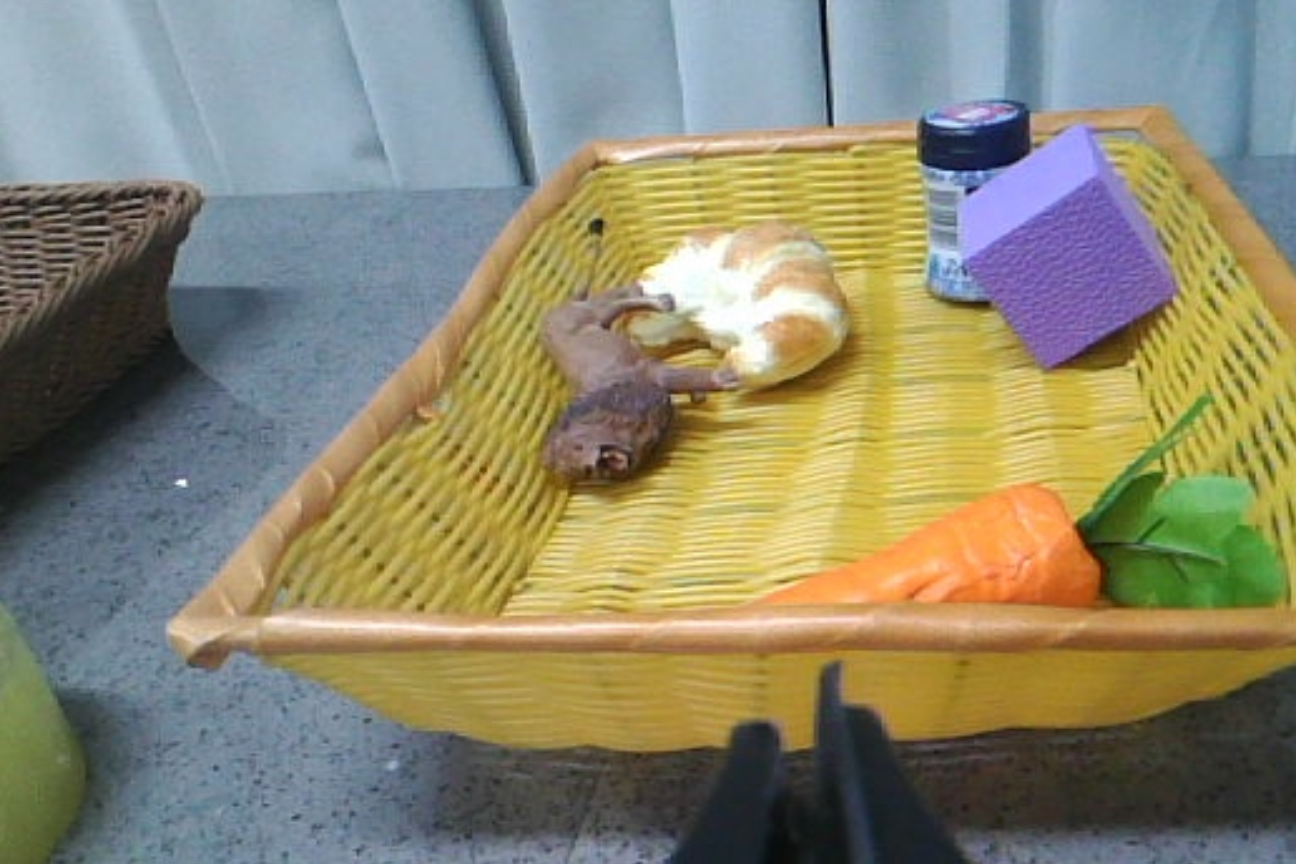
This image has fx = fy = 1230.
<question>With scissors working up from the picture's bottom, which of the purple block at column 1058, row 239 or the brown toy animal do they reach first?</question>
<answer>The brown toy animal</answer>
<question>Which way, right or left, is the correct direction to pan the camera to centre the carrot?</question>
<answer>Right</answer>
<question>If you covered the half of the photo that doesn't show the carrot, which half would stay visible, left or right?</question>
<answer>Right</answer>
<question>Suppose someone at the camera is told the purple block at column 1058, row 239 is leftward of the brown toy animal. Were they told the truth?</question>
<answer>No</answer>
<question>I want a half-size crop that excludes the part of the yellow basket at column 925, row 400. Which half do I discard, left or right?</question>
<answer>Right</answer>
